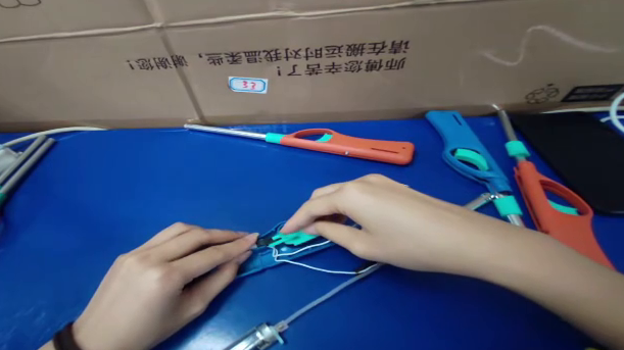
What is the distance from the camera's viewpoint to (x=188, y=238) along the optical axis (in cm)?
23.4

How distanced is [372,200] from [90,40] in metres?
0.34

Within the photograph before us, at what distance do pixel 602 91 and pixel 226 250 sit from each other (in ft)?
1.45

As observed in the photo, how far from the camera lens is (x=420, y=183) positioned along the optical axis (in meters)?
0.35

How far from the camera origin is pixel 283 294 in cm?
26.4

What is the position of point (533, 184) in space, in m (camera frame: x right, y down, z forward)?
(0.181, 0.007, 0.311)

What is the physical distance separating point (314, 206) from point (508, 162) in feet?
0.73

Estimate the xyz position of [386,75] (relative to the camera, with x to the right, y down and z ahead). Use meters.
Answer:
(0.076, -0.140, 0.344)

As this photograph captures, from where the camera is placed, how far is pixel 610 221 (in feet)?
0.99

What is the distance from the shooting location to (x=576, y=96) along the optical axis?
40.0 cm

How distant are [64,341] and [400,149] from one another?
32.9 centimetres

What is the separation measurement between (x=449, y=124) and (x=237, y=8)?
274mm

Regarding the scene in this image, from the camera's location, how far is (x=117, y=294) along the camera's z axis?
0.20m

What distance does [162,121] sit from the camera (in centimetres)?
40.1

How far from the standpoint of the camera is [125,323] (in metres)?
0.20

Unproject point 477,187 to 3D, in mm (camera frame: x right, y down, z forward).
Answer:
(151, 11, 340)

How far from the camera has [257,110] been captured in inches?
15.26

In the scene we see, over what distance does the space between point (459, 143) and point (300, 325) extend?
0.26m
